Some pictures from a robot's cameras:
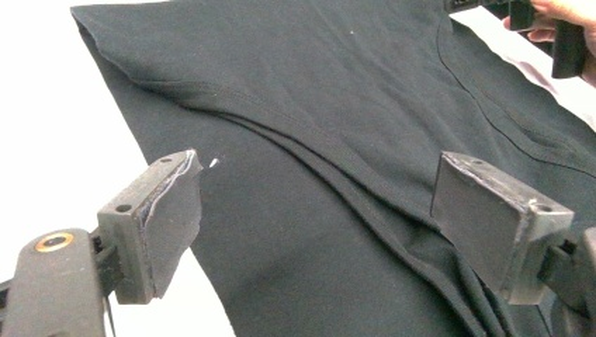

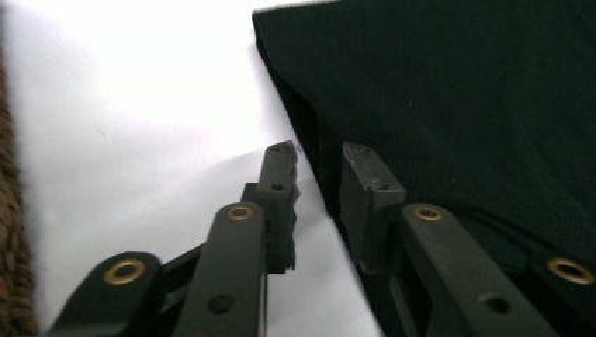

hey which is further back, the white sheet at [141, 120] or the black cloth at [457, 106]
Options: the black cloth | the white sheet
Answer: the black cloth
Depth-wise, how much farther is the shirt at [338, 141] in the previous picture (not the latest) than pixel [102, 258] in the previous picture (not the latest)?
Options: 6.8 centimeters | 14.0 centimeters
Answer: 14.0 centimeters
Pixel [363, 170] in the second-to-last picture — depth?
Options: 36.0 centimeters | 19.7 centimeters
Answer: 19.7 centimeters
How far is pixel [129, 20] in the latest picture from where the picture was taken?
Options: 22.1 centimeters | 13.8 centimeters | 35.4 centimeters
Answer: 13.8 centimeters
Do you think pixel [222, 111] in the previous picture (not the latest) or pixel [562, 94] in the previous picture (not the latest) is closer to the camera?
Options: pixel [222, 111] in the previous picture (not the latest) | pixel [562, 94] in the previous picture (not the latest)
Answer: pixel [222, 111] in the previous picture (not the latest)
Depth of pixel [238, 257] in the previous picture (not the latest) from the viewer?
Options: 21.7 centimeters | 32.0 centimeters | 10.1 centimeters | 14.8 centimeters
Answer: 14.8 centimeters
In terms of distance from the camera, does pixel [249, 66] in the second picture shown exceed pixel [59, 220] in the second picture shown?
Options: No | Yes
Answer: Yes
